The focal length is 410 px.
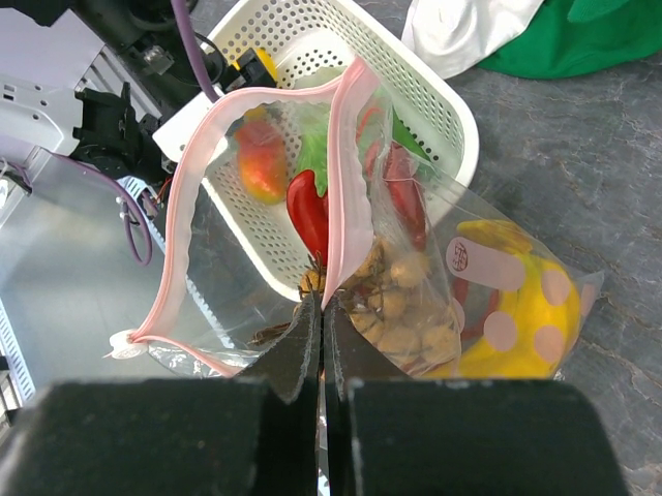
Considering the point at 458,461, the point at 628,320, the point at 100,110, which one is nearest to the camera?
the point at 458,461

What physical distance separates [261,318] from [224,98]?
0.320m

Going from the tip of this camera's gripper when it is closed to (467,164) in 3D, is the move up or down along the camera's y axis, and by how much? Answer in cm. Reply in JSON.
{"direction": "up", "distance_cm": 8.9}

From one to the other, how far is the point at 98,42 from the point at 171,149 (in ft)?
1.903

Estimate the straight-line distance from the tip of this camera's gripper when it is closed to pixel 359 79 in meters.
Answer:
0.092

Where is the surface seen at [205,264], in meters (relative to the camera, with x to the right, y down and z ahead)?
(-0.165, 0.020, 0.538)

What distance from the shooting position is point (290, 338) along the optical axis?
4.02 inches

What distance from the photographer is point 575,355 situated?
34.7cm

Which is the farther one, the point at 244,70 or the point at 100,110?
the point at 100,110

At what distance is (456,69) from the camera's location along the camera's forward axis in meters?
0.407

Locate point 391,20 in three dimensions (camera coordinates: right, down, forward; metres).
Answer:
(0.074, -0.273, 0.477)

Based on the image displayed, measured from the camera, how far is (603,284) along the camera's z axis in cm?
34.7

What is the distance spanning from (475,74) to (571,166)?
13.8 centimetres

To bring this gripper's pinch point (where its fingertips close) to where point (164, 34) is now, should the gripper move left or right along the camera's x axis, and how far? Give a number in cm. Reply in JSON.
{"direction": "left", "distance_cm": 12.7}

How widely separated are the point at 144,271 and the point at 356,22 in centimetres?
43.6

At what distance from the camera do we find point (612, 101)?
0.365 meters

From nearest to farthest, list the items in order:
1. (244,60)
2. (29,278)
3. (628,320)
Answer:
(628,320) → (244,60) → (29,278)

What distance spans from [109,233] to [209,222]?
209 mm

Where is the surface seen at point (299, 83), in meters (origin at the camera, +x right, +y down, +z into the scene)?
(-0.037, -0.209, 0.508)

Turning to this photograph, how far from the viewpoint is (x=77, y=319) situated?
25.09 inches

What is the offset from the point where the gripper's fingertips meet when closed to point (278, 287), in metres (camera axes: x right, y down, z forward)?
(-0.045, 0.016, 0.232)

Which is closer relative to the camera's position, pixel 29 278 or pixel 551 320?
pixel 551 320

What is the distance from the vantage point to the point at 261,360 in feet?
0.293

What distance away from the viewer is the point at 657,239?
335 mm

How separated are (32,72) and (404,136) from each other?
2.170 ft

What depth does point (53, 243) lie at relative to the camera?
698mm
